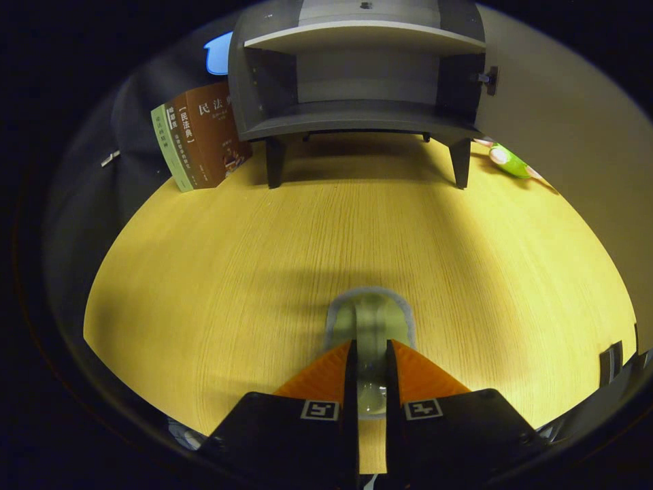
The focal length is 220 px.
deeper object, the small green toy at 509,162 vs the wooden worktop at 203,271 ... The small green toy.
greater camera distance (the cabinet at 356,111, the point at 556,269) ... The cabinet at 356,111.
the cabinet at 356,111 to the small green toy at 509,162 dist ... 33.8cm.
